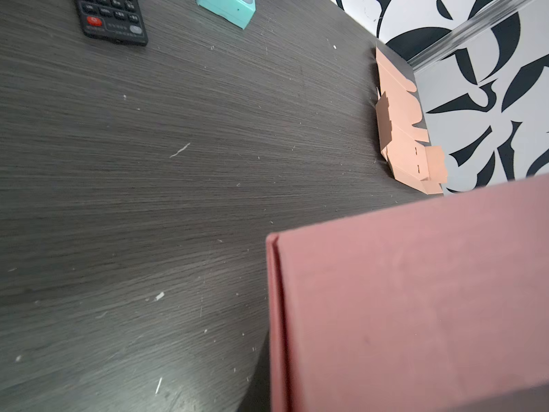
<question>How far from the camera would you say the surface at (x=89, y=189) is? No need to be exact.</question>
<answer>Roughly 17 cm</answer>
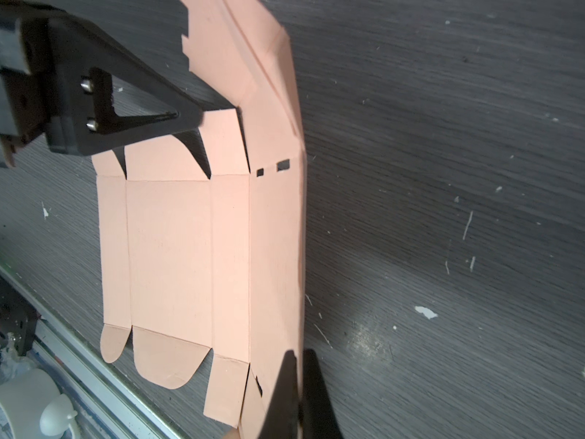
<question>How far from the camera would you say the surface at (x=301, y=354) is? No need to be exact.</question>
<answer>Roughly 9 cm</answer>
